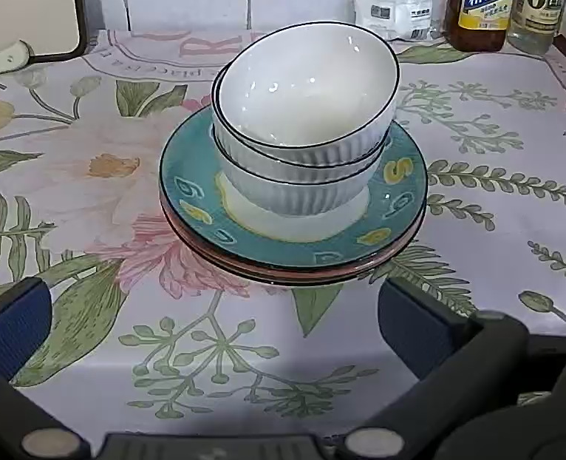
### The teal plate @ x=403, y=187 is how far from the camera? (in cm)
about 41.1 cm

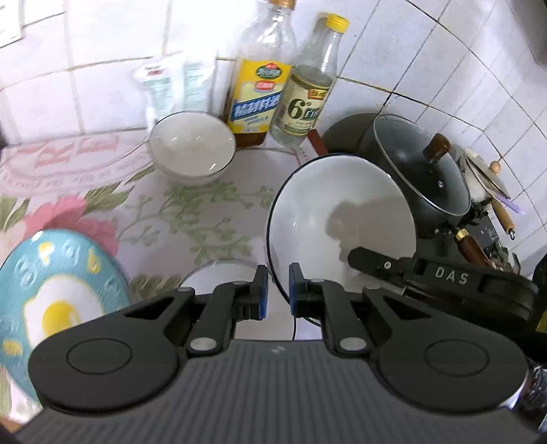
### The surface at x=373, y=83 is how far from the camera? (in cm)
about 44.9 cm

